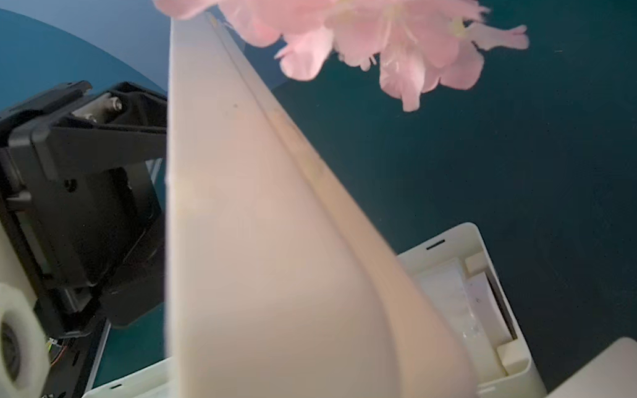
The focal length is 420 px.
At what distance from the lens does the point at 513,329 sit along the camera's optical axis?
0.23 m

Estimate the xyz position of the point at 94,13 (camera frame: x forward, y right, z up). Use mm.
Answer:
(624, -334, 261)

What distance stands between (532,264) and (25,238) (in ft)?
1.00

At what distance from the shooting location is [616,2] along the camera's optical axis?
15.70 inches

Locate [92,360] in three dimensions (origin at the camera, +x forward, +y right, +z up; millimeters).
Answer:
(511, -244, -160)

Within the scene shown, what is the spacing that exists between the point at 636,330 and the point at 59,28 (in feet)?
2.53

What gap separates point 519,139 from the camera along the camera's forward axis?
371 mm

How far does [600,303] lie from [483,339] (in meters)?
0.10

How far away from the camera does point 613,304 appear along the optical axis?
0.27m

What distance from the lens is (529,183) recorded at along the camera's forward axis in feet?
1.12

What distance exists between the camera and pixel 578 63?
0.38 m

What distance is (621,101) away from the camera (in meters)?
0.33

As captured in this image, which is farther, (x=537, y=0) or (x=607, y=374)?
(x=537, y=0)

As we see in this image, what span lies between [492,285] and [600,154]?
165mm

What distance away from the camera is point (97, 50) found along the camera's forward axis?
665mm

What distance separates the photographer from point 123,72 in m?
0.69

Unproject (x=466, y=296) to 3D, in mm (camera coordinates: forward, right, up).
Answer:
(250, 89, -52)
